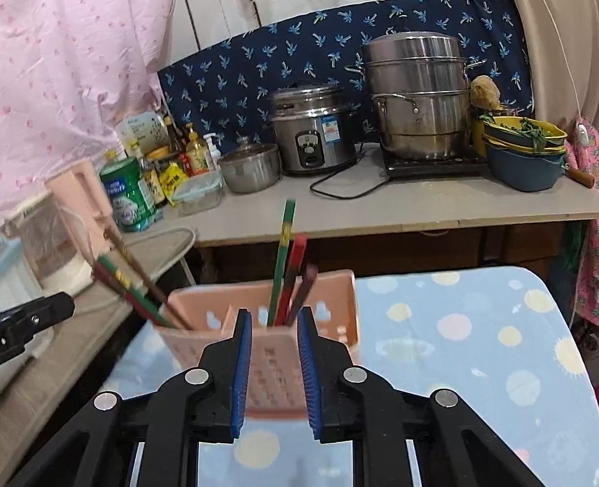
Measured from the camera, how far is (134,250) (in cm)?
62.6

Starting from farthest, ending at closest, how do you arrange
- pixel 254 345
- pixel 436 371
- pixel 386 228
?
pixel 386 228 → pixel 436 371 → pixel 254 345

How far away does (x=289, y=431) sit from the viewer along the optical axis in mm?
280

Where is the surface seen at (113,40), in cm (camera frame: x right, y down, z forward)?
(-64.5, -73.6, 73.7)

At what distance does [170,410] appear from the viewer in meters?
0.060

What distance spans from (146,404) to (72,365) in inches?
16.17

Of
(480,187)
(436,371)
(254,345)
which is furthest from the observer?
(480,187)

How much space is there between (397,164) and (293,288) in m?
0.620

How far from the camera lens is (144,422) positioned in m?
0.060

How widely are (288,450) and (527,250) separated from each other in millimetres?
749

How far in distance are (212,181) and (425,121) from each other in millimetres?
598

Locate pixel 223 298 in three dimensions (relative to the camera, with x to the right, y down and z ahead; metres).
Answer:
(-0.077, 0.057, 0.297)

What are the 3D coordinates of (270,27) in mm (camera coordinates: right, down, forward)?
(-87, -777, 875)

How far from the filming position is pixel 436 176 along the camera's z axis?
713mm

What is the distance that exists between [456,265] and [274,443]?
631 millimetres

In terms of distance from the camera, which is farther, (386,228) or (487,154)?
(487,154)

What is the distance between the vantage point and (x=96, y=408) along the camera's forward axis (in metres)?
0.054

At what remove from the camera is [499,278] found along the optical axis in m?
0.403

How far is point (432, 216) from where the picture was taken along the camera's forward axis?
555mm

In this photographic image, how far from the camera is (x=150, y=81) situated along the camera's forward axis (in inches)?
39.26

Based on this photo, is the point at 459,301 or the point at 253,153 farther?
the point at 253,153

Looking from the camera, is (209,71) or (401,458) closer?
(401,458)

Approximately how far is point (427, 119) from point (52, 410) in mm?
913
